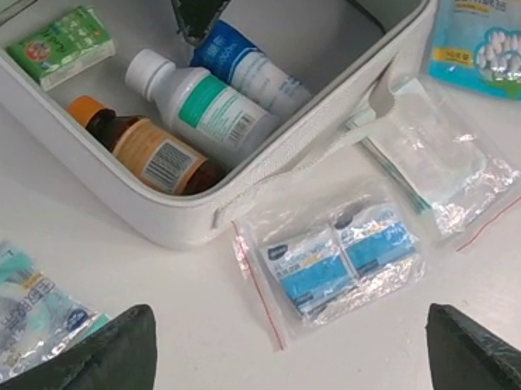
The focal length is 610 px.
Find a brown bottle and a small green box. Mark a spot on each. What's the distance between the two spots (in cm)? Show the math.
Brown bottle: pixel (169, 166), depth ≈ 35.7 cm
Small green box: pixel (69, 46), depth ≈ 39.1 cm
Gap across the image ≈ 10.9 cm
Depth gap = 39.1 - 35.7 = 3.4 cm
Total distance = sqrt(gap across the image^2 + depth gap^2) = sqrt(10.9^2 + 3.4^2) = 11.4 cm
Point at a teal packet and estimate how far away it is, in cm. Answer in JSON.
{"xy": [486, 37], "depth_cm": 47.7}
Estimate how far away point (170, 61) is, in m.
0.42
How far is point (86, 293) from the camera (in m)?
0.38
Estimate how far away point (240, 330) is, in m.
0.39
